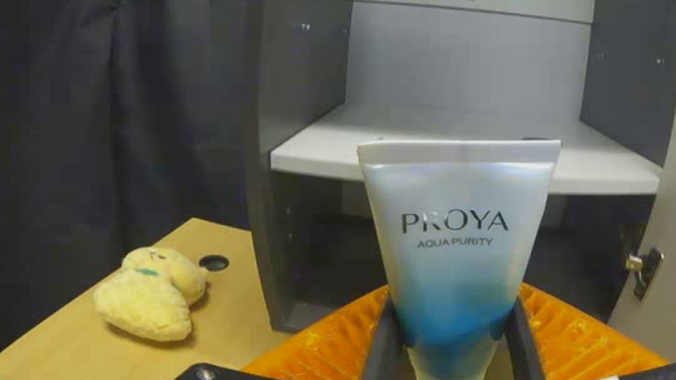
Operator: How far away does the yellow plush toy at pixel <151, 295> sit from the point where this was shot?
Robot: I'd say 48.3 centimeters.
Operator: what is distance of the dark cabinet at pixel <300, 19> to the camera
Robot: About 33.6 centimeters from the camera.
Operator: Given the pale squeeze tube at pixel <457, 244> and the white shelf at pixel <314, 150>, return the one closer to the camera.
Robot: The pale squeeze tube is closer to the camera.
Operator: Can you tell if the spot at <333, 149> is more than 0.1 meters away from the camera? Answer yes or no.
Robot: Yes.
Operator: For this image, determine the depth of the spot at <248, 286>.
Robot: It's 66.2 centimeters away.
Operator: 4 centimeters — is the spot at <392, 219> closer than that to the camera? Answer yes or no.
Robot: No.
